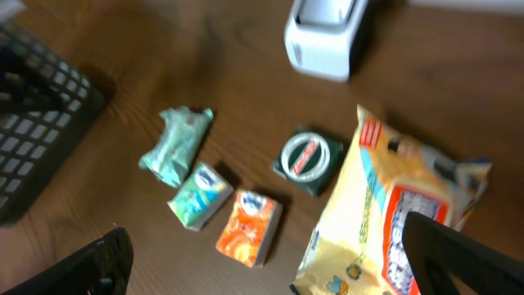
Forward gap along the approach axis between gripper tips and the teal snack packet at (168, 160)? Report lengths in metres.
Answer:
0.256 m
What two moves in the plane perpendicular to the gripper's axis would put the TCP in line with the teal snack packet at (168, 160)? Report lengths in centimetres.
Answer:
12.9 cm to the left; 10.0 cm down
